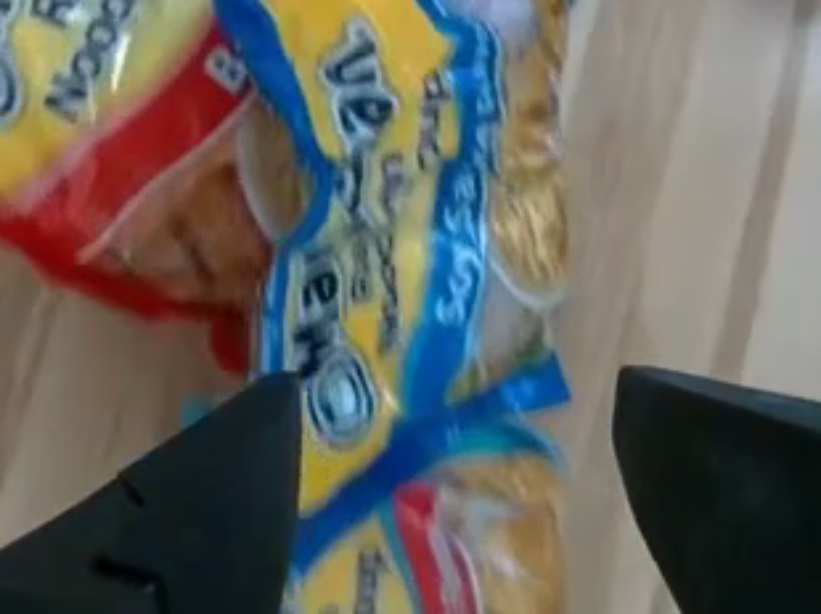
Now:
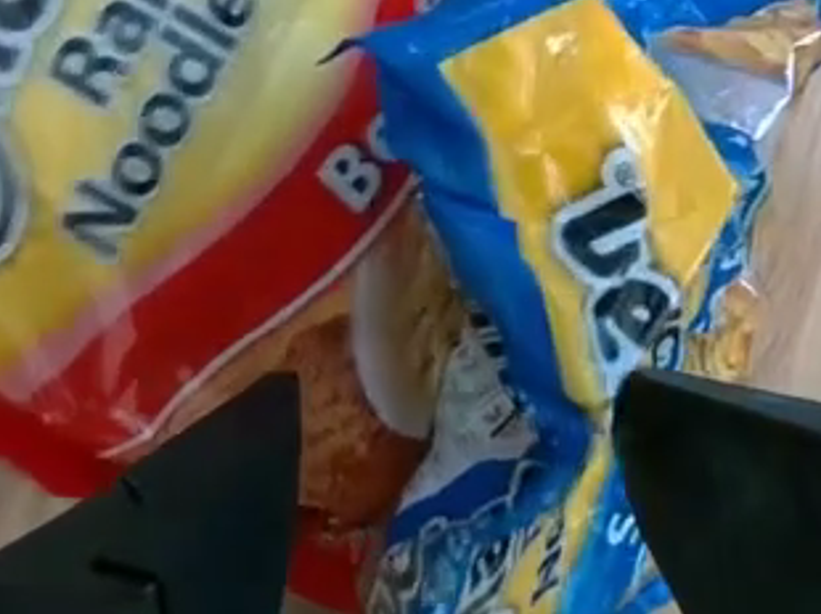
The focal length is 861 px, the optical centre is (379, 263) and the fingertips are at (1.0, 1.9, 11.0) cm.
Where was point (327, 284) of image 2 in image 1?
[216, 139]
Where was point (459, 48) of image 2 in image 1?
out of view
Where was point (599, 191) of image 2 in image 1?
[347, 47]
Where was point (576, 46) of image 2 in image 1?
out of view
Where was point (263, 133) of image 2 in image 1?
[164, 42]
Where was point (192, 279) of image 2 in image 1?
[127, 135]
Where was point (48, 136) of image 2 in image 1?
[32, 48]
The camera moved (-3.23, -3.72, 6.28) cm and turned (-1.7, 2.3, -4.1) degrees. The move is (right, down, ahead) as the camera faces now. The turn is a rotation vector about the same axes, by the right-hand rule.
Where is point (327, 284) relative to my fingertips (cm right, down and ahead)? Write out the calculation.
In image 1: (216, 139)
Lens distortion: small
With the camera's turn undone = (216, 139) rotated by (1.7, -2.3, 4.1) degrees = (189, 99)
Disparity in y = 99 - 284 = -185 px
Pixels from centre = 99 - 263 = -164 px
Depth = (focal length × move down - pixels from centre × move ahead) / disparity = (861 × (-3.72) - (-164) × 6.28) / (-185) = (-3202.92 - (-1029.92)) / (-185) = -2173 / (-185) = 11.7 cm
Right of the camera = (x - centre x) × depth / focal length = (327 - 379) × 11.7 / 861 = -0.7 cm
Down from the camera = (y - centre y) × depth / focal length = (284 - 263) × 11.7 / 861 = 0.3 cm
Offset = (right, down, depth) - fingertips = (-0.7, 0.3, 11.7) - (1.0, 1.9, 11.0) = (-1.7, -1.6, 0.7) cm
If I closed now, would that point be between the fingertips? maybe
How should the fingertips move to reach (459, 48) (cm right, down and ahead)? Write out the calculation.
In image 1: out of view, so can't triangulate
Depth by eye ≈ 9.2 cm
Right of the camera = (x - centre x) × depth / focal length = (459 - 379) × 9.2 / 861 = 0.9 cm
Down from the camera = (y - centre y) × depth / focal length = (48 - 263) × 9.2 / 861 = -2.3 cm
Offset = (right, down, depth) - fingertips = (0.9, -2.3, 9.2) - (1.0, 1.9, 11.0) = (-0.1, -4.2, -1.8) cm
If I closed now, would that point be between the fingertips? no
